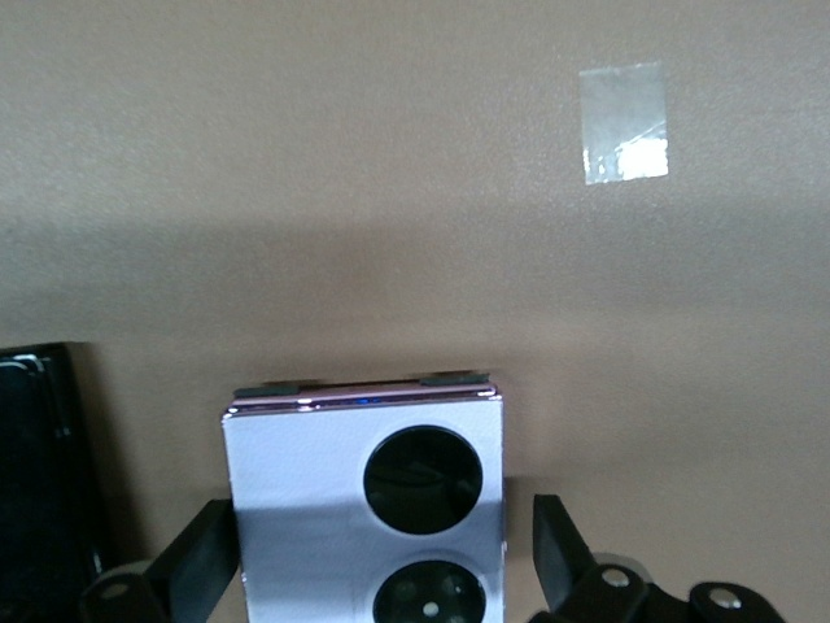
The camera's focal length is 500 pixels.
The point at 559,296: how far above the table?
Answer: 0 millimeters
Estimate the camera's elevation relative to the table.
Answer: 140 millimeters
